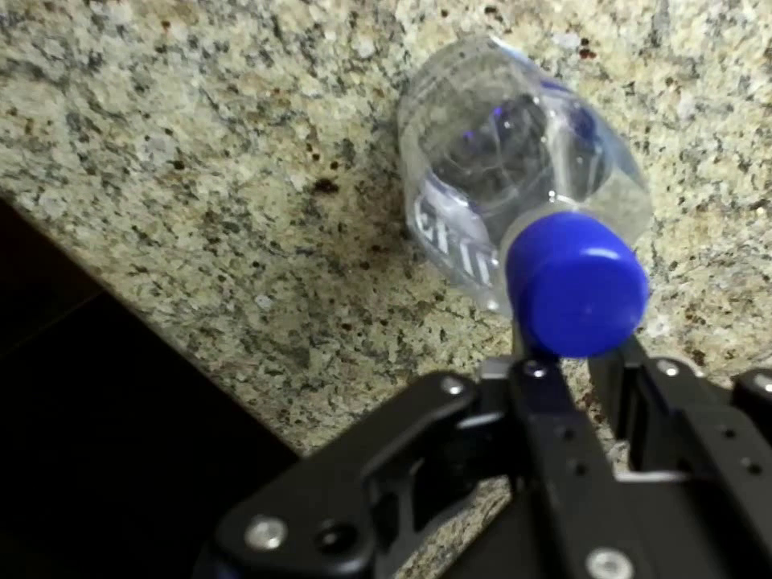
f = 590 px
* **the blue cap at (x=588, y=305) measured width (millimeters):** 28
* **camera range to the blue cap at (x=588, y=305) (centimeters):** 12
